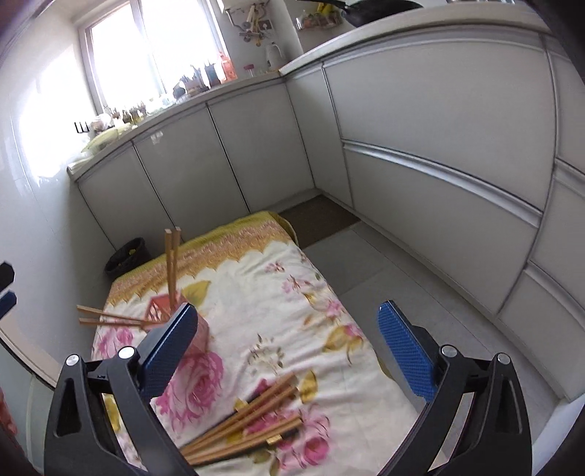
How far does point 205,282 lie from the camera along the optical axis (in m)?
0.496

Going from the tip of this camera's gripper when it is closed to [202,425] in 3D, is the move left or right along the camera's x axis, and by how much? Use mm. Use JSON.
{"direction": "left", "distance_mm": 126}

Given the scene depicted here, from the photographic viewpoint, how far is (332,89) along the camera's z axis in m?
0.659

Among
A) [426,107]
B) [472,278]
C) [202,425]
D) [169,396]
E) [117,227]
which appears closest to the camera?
[202,425]

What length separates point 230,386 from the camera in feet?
0.922

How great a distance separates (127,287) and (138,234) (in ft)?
1.918

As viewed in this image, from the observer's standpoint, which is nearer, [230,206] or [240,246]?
[240,246]

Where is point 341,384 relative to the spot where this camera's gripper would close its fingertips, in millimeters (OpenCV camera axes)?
(67, 147, 115)

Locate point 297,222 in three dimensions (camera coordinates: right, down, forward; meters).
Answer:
(0.051, -0.108, 1.205)

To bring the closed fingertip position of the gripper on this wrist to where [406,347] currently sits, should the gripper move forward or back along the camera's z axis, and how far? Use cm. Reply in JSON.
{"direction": "back", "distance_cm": 5.0}

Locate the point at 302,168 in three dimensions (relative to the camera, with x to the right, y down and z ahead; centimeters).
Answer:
(7.9, -40.7, 120.8)

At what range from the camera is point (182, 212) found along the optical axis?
3.530 ft

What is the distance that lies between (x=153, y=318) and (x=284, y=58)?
1.639m

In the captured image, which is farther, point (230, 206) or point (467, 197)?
point (230, 206)

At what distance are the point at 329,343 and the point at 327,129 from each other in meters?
0.829

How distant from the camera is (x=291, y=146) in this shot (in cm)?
112.2

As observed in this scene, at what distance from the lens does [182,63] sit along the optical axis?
1141 mm

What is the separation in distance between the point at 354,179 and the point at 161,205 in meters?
0.930

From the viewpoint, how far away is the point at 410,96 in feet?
1.298

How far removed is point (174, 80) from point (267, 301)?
5.651 feet

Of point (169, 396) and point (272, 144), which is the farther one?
point (272, 144)

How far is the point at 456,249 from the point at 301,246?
26.35 inches

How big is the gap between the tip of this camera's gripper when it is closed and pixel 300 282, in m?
0.296

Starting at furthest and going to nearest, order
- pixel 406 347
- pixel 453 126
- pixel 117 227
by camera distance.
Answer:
pixel 117 227, pixel 453 126, pixel 406 347

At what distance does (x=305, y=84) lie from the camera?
78.4 cm

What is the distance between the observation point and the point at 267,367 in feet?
0.976

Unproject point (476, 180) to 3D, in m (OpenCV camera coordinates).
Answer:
(0.401, -0.131, 0.342)
